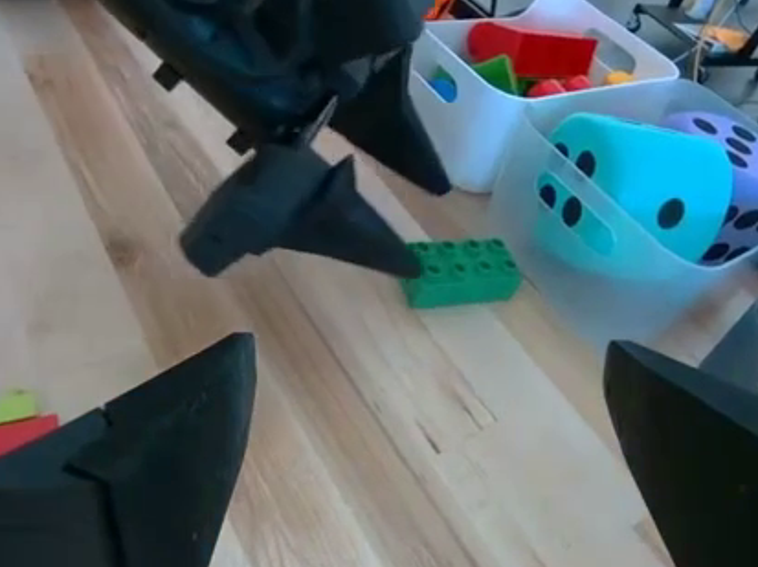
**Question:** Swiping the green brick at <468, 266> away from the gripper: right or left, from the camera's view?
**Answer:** Right

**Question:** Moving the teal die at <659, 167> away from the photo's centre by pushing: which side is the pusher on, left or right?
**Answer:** Left

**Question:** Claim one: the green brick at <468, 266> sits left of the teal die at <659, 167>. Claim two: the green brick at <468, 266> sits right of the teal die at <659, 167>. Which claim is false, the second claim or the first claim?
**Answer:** The second claim

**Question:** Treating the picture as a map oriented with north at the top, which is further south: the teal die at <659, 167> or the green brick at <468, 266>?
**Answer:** The green brick

